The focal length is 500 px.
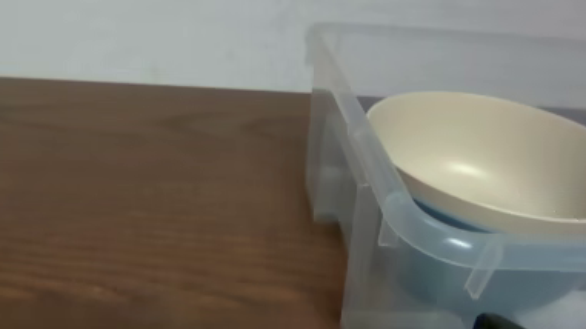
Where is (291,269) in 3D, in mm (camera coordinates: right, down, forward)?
(-2, 74, 353)

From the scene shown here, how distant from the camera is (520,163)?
1.295ft

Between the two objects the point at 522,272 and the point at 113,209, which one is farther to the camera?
the point at 113,209

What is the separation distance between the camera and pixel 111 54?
0.56 metres

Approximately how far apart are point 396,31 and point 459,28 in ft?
0.77

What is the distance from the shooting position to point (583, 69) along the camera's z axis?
449 millimetres

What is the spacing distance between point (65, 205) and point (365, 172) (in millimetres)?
253

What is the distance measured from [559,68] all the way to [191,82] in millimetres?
370

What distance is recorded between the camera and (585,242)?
0.20 metres

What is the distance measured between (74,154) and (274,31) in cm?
26.7

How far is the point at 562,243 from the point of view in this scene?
19.3 centimetres

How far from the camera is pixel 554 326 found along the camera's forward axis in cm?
22.4

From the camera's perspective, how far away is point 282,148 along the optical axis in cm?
49.8

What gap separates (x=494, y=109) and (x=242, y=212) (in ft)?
0.68

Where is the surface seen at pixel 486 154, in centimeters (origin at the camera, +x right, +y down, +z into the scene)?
(14.4, -0.7, 40.3)

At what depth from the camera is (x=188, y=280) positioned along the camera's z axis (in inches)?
12.88

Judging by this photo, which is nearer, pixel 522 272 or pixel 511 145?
pixel 522 272

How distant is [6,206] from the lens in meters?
0.36

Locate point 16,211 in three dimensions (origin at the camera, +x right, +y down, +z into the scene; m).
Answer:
(-0.213, 0.036, 0.357)

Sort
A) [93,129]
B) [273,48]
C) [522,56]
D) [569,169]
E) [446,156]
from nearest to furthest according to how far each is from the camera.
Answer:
[569,169] < [446,156] < [522,56] < [93,129] < [273,48]

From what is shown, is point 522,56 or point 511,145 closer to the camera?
point 511,145

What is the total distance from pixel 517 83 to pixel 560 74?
0.116 ft

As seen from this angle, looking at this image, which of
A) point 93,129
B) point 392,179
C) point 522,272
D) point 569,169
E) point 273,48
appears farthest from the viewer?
point 273,48
